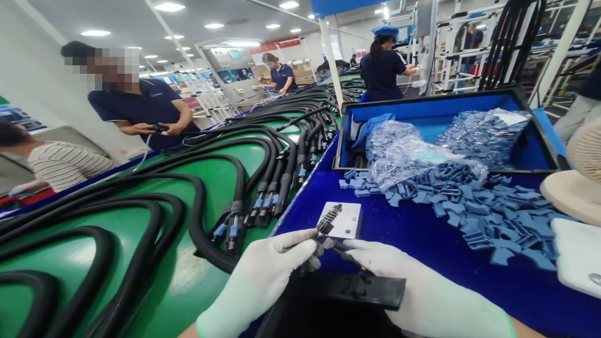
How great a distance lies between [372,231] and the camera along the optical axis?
0.424 m

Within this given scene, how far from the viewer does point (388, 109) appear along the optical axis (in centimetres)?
80.8

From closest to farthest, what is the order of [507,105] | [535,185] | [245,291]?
[245,291] < [535,185] < [507,105]

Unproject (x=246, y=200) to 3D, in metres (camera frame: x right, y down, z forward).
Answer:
(-0.177, 0.140, 0.723)

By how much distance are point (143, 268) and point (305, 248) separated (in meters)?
0.525

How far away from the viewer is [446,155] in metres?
0.485

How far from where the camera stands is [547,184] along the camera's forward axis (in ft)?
1.106

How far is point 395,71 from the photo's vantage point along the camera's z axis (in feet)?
5.465

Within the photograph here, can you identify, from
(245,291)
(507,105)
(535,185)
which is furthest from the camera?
(507,105)

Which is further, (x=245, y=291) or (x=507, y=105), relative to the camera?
(x=507, y=105)

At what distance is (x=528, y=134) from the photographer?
0.470 m

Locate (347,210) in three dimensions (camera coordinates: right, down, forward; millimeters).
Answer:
(110, 125, 437)

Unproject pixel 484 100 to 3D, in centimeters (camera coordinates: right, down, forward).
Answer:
(67.8, -33.5, 56.0)

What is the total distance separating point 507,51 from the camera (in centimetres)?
117.1

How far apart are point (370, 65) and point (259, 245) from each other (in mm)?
2009

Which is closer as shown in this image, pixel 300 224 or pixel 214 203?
pixel 300 224

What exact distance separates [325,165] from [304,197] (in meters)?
0.209

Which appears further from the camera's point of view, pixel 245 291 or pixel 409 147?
pixel 409 147

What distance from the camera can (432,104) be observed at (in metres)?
0.674

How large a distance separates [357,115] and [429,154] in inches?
18.84

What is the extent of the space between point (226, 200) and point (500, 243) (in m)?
0.824

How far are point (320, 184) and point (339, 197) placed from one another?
0.334ft

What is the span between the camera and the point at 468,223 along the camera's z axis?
0.344m
